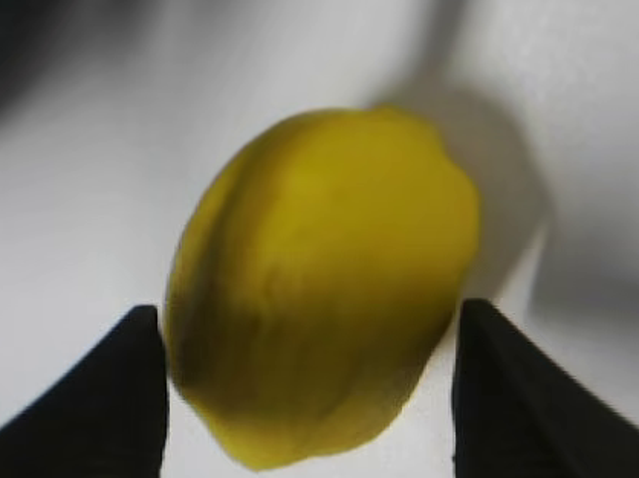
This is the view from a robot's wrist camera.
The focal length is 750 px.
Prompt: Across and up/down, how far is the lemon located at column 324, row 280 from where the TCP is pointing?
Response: right by 0.3cm, then up by 1.8cm

